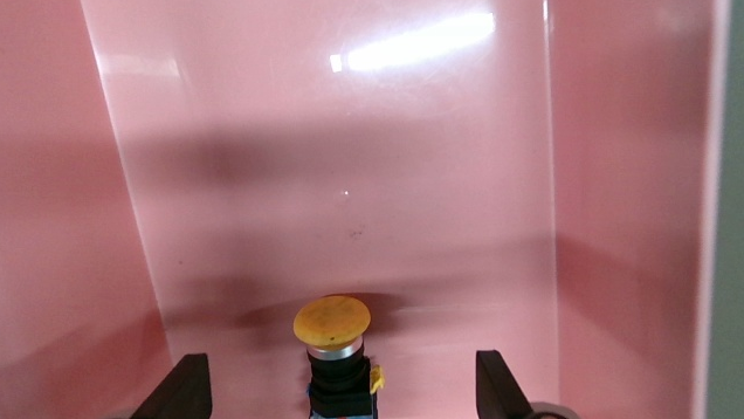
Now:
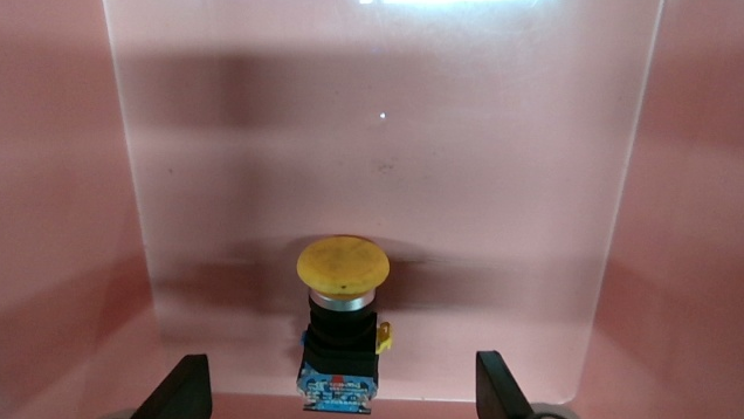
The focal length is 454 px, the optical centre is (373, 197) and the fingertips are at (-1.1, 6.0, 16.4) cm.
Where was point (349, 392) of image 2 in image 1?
out of view
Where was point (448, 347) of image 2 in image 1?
[439, 379]
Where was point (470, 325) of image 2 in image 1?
[453, 357]
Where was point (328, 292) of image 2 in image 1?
[320, 344]
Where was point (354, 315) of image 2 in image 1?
[347, 362]
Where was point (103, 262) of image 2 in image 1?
[124, 324]
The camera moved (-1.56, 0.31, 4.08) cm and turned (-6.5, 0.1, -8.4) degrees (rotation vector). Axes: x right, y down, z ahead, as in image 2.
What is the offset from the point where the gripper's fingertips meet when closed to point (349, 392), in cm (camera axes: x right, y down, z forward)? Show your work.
Match in image 1: out of view, so can't triangulate
Depth ≈ 20.5 cm
Right of the camera = (x − centre x) × depth ÷ focal length = (349 − 373) × 20.5 ÷ 454 = -1.1 cm
Down from the camera = (y − centre y) × depth ÷ focal length = (392 − 197) × 20.5 ÷ 454 = 8.8 cm
Offset = (right, down, depth) − fingertips = (-1.1, 8.8, 20.5) − (-1.1, 6.0, 16.4) = (0.0, 2.8, 4.1) cm
Between the fingers? no
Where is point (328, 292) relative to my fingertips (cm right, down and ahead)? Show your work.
Match in image 1: (320, 344)
Lens distortion: small
Corrected for the turn = (320, 344) rotated by (6.5, -0.1, 8.4) degrees = (304, 280)
Parallax in x = 304 − 328 = -24 px
Pixels from centre = 304 − 373 = -69 px
Depth = (focal length × move right − pixels from centre × move ahead) ÷ parallax = (454 × (-1.56) − (-69) × 4.08) ÷ (-24) = (-708.24 − (-281.52)) ÷ (-24) = -426.72 ÷ (-24) = 17.8 cm
Right of the camera = (x − centre x) × depth ÷ focal length = (328 − 373) × 17.8 ÷ 454 = -1.8 cm
Down from the camera = (y − centre y) × depth ÷ focal length = (292 − 197) × 17.8 ÷ 454 = 3.7 cm
Offset = (right, down, depth) − fingertips = (-1.8, 3.7, 17.8) − (-1.1, 6.0, 16.4) = (-0.7, -2.3, 1.4) cm
Between the fingers? no
